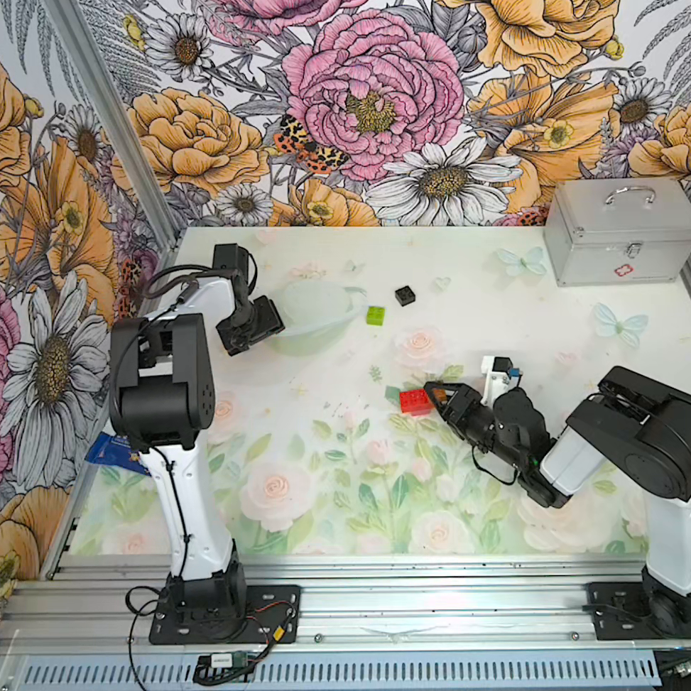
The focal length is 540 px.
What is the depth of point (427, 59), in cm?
96.1
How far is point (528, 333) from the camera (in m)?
1.067
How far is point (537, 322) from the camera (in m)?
1.093
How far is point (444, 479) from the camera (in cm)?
88.6
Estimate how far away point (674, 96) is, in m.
1.021
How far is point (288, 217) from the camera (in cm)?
125.2
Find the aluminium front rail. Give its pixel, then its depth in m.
(41, 607), 0.828 m
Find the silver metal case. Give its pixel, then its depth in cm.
(620, 231), 106.3 cm
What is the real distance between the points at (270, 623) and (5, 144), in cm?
76.5
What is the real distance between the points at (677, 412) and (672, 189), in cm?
70.8
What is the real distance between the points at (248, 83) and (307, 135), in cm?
14.6
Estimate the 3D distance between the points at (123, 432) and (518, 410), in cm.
49.3
